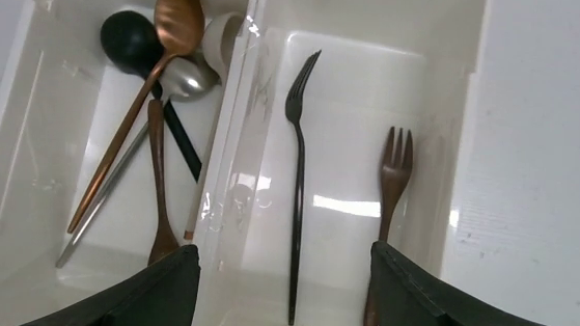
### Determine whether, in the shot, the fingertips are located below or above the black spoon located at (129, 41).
below

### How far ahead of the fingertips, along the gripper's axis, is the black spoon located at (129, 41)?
roughly 217 mm

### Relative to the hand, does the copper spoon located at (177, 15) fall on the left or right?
left

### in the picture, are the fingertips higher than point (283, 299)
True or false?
true

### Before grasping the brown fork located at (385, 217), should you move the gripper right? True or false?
true

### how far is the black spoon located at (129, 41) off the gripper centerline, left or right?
125 mm left

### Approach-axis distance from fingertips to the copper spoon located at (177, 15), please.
roughly 221 mm

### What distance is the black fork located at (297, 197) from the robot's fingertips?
roughly 178 mm

